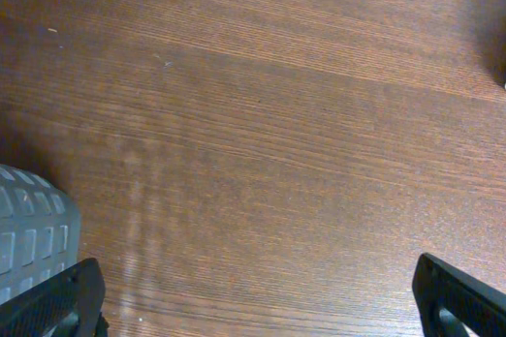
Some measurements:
In the left-right direction, the grey basket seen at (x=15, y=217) is displaced from the claw by 16.3 centimeters to the left.
The approach-axis offset between the TCP and the grey basket is 9.9 centimeters.
